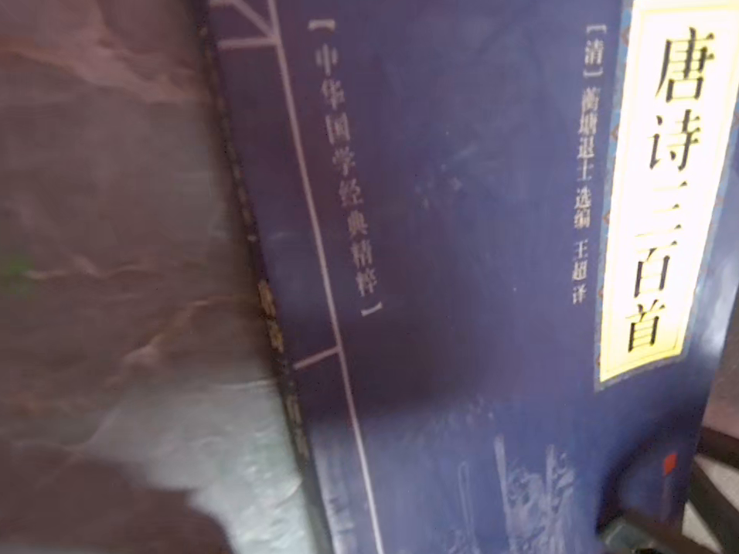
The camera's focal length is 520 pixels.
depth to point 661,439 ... 16.0 cm
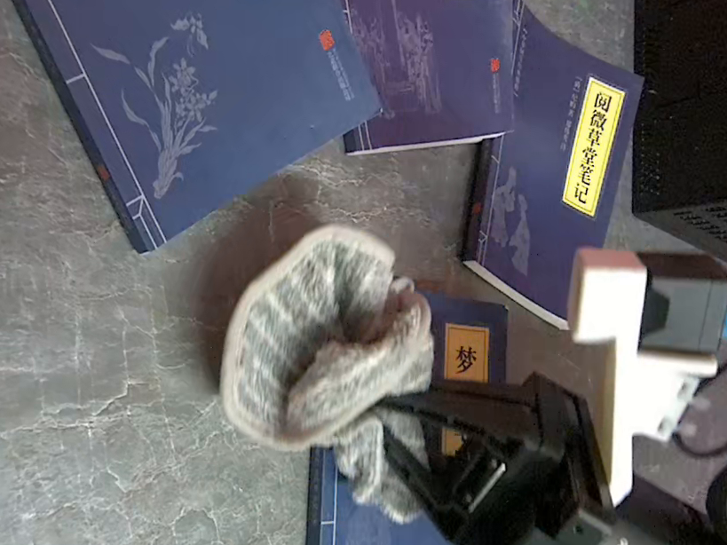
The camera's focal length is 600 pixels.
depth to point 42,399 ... 20.2 cm
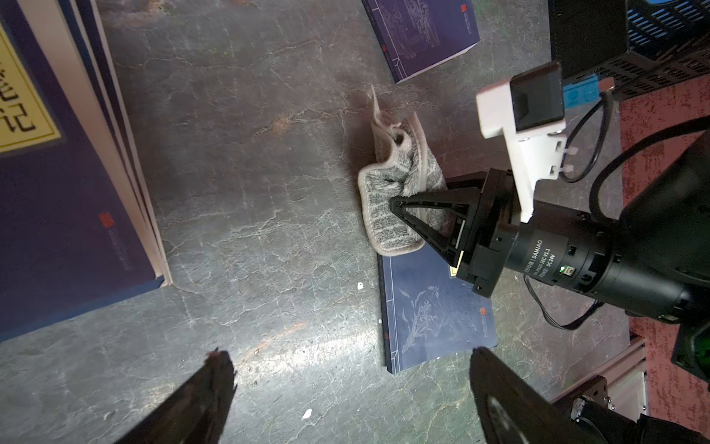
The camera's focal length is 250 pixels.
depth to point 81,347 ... 16.2 cm
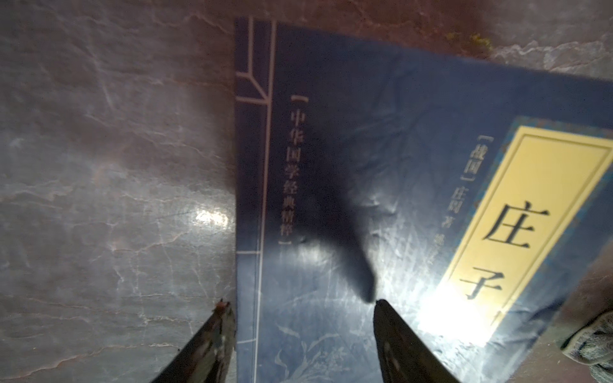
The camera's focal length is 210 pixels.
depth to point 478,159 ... 8.5 cm
